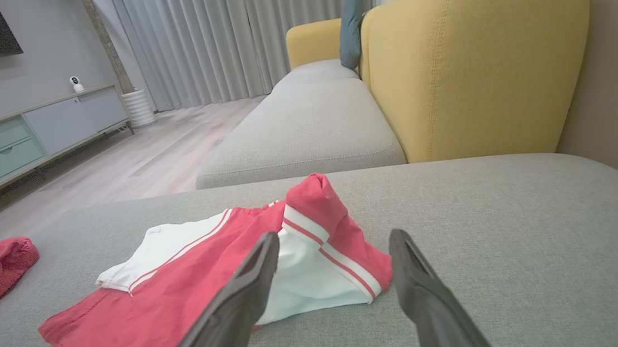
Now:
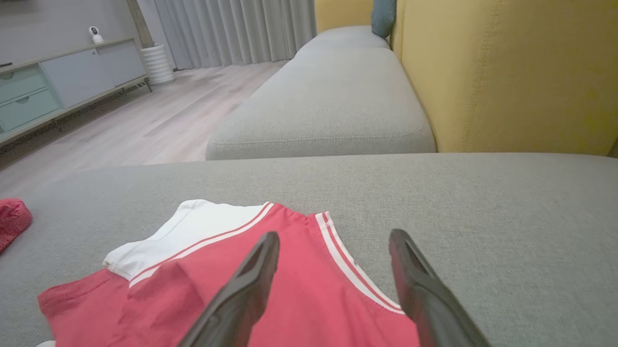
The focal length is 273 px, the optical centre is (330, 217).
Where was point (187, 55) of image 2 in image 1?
[167, 97]
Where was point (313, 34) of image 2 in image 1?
[287, 70]
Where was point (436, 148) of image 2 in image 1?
[406, 161]
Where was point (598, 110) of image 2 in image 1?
[537, 114]
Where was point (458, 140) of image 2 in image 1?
[424, 152]
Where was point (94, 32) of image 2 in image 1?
[75, 82]
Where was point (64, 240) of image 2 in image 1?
[75, 268]
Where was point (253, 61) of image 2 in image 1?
[232, 98]
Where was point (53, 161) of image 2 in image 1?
[38, 208]
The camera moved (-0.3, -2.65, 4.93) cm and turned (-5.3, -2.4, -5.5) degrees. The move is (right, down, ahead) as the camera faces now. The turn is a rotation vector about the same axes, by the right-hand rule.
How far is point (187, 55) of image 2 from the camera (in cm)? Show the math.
In image 1: (167, 97)
Lens distortion: small
Without the rotation = (167, 97) rotated by (5.3, 2.4, 5.5) degrees = (188, 54)
Parallax in x = 188 - 187 = 1 px, too small to triangulate
Depth ≈ 356.9 cm
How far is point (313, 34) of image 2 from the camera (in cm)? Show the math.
In image 1: (287, 70)
Lens distortion: small
Without the rotation = (287, 70) rotated by (5.3, 2.4, 5.5) degrees = (313, 33)
Parallax in y = 33 - 34 = -1 px, too small to triangulate
Depth ≈ 329.0 cm
